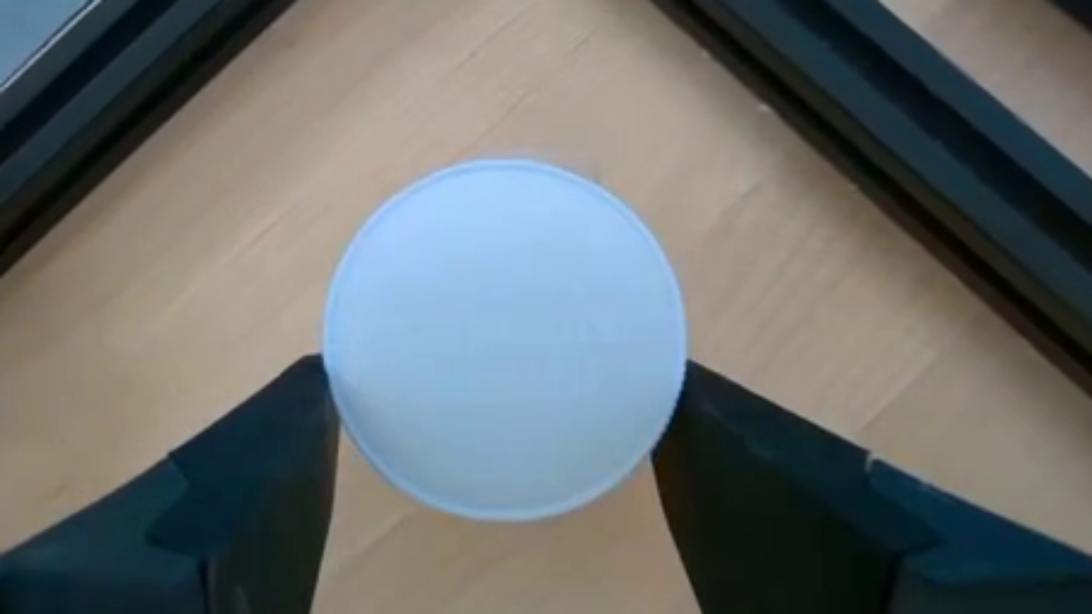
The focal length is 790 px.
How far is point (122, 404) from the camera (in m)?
0.17
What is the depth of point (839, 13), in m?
0.14
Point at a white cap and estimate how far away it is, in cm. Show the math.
Pixel: (508, 320)
Endpoints: (324, 339), (687, 339)
Span in pixels = 687 - 324 = 363 px
Physical span ≈ 4.3 cm
Distance = focal length × physical span / span in pixels = 790 × 4.3 / 363 = 9.4 cm
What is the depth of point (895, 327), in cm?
15.2
